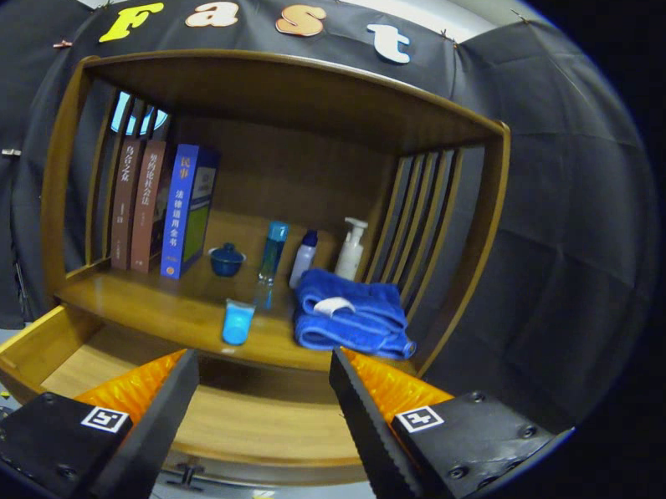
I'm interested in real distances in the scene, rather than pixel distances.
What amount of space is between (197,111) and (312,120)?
23.8 centimetres

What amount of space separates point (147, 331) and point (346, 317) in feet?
0.832

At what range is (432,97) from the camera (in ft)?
0.812

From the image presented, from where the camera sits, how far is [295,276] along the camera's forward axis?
541 mm

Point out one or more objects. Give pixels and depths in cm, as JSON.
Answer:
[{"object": "white pump bottle", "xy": [350, 248], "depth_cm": 53.6}, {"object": "small dark blue lidded pot", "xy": [227, 259], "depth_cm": 48.1}, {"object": "folded blue towel", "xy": [358, 318], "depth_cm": 35.6}, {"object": "tall teal bottle", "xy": [274, 251], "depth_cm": 50.7}, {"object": "light blue cup", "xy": [237, 322], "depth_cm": 32.5}]

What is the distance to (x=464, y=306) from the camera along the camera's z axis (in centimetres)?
29.5

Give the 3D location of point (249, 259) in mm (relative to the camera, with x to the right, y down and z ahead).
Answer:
(-184, 26, 589)

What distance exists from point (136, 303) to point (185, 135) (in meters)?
0.431

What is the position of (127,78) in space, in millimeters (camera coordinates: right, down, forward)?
(-258, -277, 220)

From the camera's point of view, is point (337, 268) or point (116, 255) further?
point (337, 268)

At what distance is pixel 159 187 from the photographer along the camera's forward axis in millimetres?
373

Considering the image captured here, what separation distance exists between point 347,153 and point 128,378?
59.5 cm

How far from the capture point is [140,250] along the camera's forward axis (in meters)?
0.391

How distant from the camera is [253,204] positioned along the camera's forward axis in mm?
562

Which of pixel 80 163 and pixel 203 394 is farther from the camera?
pixel 80 163

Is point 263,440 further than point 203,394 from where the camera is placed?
No

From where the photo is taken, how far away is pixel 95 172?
271 millimetres

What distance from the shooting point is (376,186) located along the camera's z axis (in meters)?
0.605
